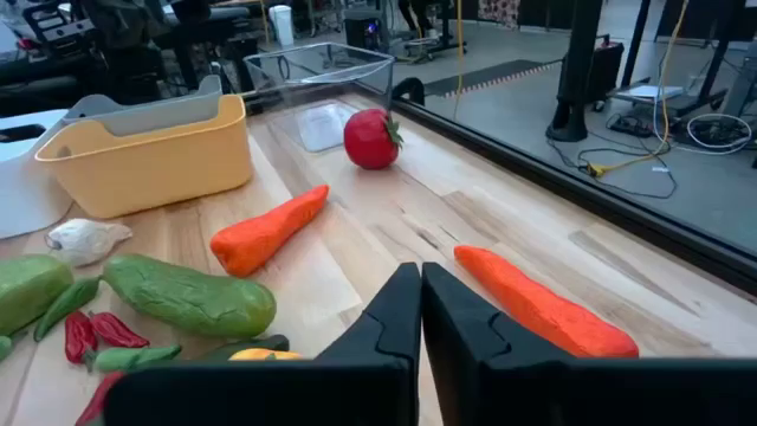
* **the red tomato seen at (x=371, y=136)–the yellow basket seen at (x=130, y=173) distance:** 25.5cm
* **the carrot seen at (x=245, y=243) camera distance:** 30.1cm
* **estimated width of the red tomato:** 6.6cm
